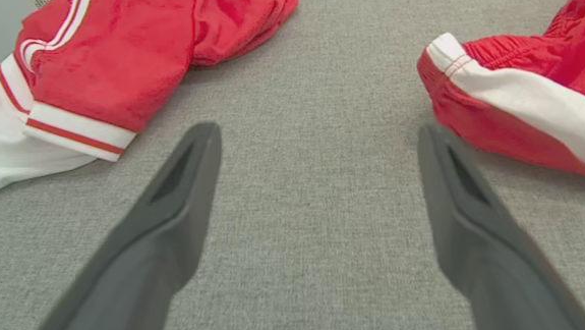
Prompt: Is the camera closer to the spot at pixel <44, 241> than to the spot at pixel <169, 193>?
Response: Nope.

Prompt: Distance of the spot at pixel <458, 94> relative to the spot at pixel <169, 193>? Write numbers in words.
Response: One hundred fifty-two millimetres.

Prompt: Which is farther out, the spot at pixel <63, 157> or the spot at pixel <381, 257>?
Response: The spot at pixel <63, 157>.

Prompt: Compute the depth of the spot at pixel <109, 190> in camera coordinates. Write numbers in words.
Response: Two hundred forty-four millimetres.

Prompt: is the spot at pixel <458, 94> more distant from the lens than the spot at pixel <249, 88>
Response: Nope.

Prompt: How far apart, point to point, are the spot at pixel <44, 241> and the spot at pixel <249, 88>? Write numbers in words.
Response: One hundred thirty-three millimetres.

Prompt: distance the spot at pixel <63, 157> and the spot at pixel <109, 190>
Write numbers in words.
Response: Thirty millimetres.

